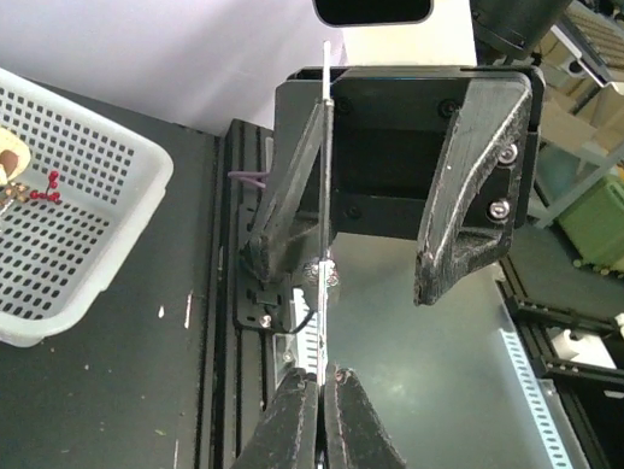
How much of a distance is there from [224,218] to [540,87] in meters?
0.541

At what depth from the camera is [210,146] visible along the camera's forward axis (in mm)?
752

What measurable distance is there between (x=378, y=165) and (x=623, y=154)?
2.915m

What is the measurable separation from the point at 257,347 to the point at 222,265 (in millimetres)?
120

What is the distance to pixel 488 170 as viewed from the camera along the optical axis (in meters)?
0.139

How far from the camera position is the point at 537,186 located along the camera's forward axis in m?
3.016

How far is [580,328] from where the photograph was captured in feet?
2.855

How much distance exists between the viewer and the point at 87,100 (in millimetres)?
743

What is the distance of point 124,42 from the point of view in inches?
27.75

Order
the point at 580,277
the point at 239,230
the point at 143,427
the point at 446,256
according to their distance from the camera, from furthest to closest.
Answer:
1. the point at 580,277
2. the point at 239,230
3. the point at 143,427
4. the point at 446,256

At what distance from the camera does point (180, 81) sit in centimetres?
76.0

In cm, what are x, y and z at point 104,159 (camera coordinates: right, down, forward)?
(-23.8, -8.5, 54.3)

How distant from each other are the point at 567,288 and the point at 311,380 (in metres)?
2.886

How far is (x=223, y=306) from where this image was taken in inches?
22.46

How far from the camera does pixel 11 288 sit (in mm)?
468

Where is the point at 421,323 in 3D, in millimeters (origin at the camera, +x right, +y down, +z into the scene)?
(162, 132, 701)

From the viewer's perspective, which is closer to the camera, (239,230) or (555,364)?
(239,230)

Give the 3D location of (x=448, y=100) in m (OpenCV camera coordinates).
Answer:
(0.048, -0.047, 0.164)

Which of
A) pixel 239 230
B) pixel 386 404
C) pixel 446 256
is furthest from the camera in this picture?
pixel 239 230

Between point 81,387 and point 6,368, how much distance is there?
2.55 inches

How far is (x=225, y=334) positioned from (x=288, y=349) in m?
0.077

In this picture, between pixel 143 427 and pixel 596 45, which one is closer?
pixel 143 427

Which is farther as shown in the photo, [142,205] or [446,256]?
[142,205]
